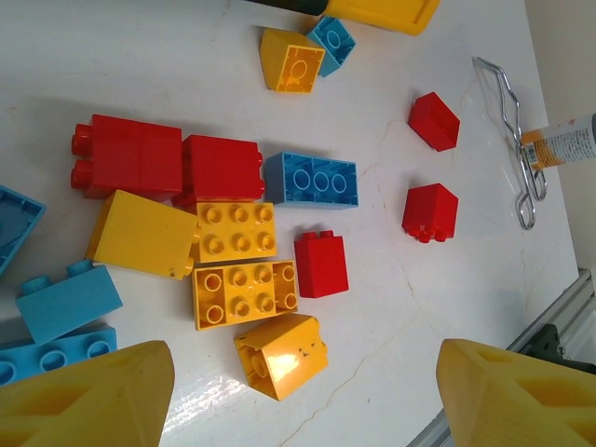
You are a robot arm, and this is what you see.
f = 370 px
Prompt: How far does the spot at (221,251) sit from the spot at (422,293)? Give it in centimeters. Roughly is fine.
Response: roughly 21 cm

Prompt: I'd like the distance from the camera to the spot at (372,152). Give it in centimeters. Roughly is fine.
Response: roughly 31 cm

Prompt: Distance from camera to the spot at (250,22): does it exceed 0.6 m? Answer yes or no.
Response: no

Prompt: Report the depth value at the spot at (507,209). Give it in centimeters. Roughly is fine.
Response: roughly 45 cm

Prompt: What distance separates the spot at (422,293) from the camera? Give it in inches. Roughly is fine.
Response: roughly 13 in

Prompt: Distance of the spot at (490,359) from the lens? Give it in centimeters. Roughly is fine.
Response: roughly 8 cm

